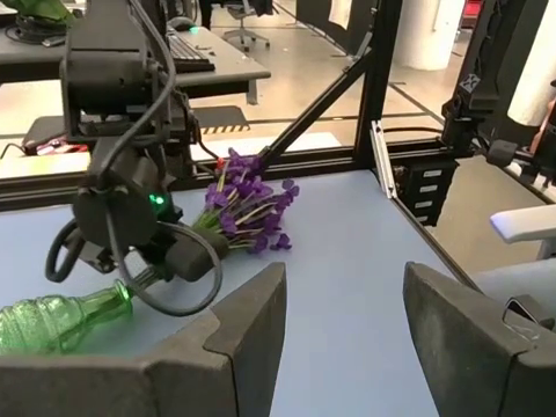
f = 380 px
The surface at (x=14, y=93) or the surface at (x=402, y=74): which one is farther away from the camera?
The surface at (x=402, y=74).
The surface at (x=258, y=79) or the surface at (x=334, y=202): which one is farther away from the camera?
The surface at (x=258, y=79).
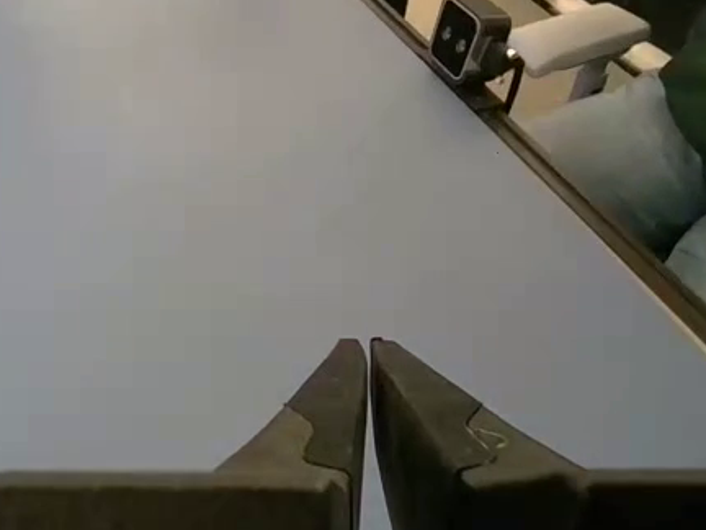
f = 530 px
The surface at (x=566, y=126) or the surface at (x=198, y=521): which one is farther away from the camera?
The surface at (x=566, y=126).
The surface at (x=695, y=519) or the surface at (x=254, y=298): which one is farther away from the camera?
The surface at (x=254, y=298).
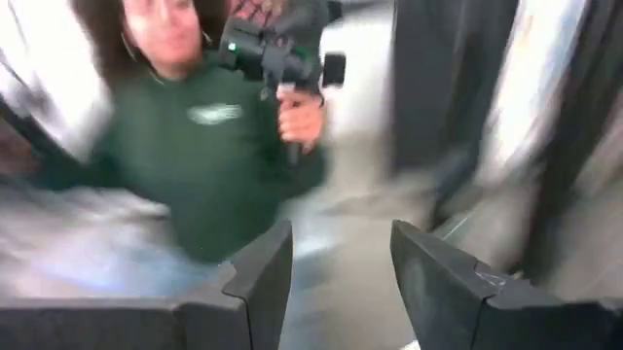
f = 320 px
The surface at (x=508, y=290) or the surface at (x=303, y=116): which one is farther away from the camera?
The surface at (x=303, y=116).
The surface at (x=174, y=333) or the surface at (x=292, y=124): which one is farther away from the camera?
The surface at (x=292, y=124).
